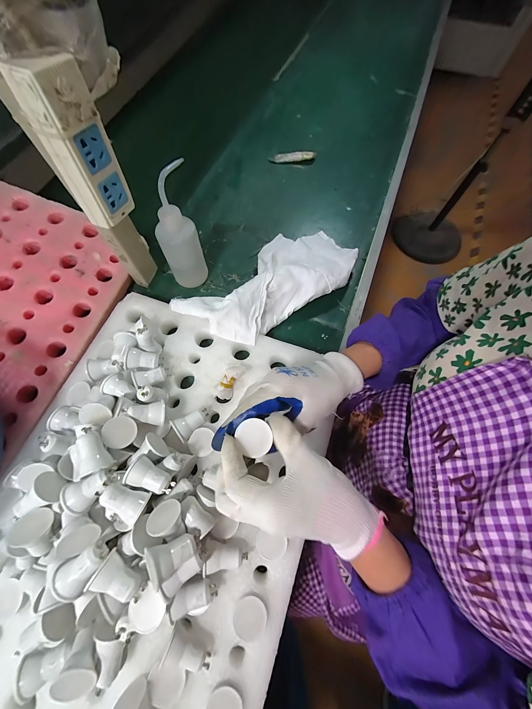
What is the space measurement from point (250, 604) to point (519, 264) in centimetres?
43.0

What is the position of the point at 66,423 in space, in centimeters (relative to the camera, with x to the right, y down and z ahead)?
(-25.5, 8.9, 32.2)

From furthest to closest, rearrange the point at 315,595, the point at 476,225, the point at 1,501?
the point at 476,225
the point at 315,595
the point at 1,501

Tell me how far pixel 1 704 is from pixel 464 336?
56.6 cm

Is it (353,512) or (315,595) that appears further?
(315,595)

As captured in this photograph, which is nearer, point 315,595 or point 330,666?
point 315,595

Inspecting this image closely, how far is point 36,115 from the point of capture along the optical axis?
216 millimetres

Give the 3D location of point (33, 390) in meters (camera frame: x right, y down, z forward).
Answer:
(-0.332, 0.052, 0.359)

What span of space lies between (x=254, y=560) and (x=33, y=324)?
0.450 metres

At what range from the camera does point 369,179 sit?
22.87 inches

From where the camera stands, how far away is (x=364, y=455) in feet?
1.095

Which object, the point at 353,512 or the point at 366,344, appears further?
the point at 366,344

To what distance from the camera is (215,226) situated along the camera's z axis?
52.2cm

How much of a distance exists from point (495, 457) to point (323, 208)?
1.761 ft

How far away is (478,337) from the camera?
0.750 feet

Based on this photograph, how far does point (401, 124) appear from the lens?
0.718 m

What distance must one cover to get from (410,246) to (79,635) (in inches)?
71.50

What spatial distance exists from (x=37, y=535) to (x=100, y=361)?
0.199 meters

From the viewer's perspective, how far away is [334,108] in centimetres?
78.7

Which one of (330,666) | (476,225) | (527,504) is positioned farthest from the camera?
(476,225)

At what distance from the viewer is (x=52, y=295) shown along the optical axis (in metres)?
0.401

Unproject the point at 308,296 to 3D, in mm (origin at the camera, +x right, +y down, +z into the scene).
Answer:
(74, -100, 434)

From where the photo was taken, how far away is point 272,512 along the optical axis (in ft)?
0.658
